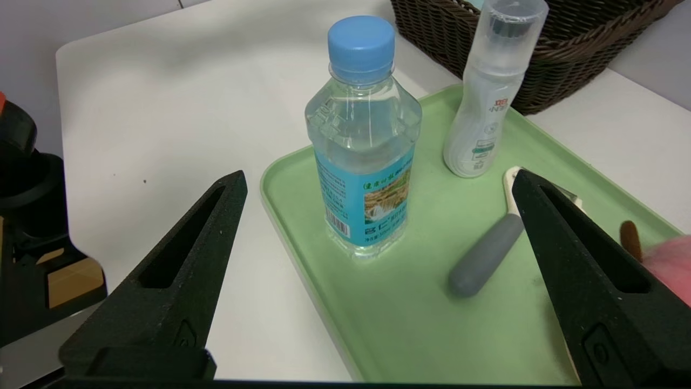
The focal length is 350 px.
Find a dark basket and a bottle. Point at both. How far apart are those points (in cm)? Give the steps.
Dark basket: at (581, 57), depth ≈ 28.6 cm
Bottle: at (363, 114), depth ≈ 18.5 cm
Difference in the image plane ≈ 19.8 cm
Depth difference = 28.6 − 18.5 = 10.1 cm
Total distance = √(difference in the image plane² + depth difference²) = √(19.8² + 10.1²) = 22.2 cm
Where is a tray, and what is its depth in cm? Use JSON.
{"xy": [416, 335], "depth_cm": 24.6}
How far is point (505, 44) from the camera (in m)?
0.220
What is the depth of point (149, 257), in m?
0.080
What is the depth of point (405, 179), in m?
0.228
